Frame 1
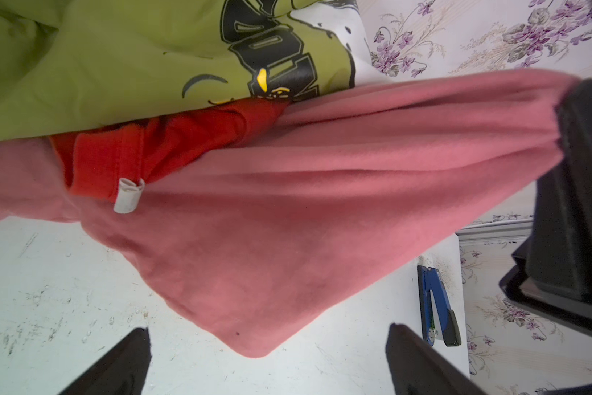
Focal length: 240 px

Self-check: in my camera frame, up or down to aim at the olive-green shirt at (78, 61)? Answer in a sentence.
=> To aim directly at the olive-green shirt at (78, 61), the end effector must shift, in its own camera frame, up.
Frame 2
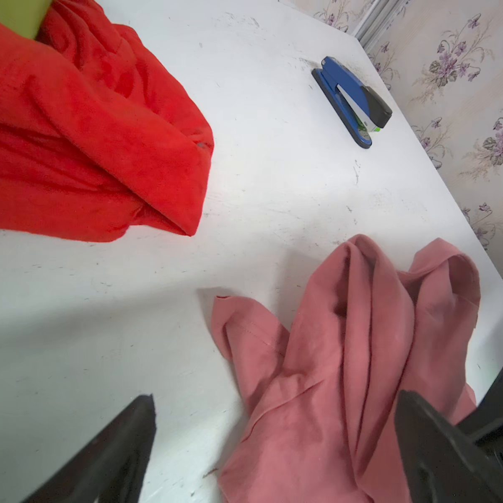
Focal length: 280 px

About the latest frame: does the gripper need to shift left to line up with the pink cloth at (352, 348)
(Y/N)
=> N
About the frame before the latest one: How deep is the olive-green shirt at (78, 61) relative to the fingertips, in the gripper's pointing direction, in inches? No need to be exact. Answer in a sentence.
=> The approach-axis offset between the TCP and the olive-green shirt at (78, 61) is 4 inches.
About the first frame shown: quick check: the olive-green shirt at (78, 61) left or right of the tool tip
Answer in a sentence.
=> With the gripper as reference, the olive-green shirt at (78, 61) sits to the left.
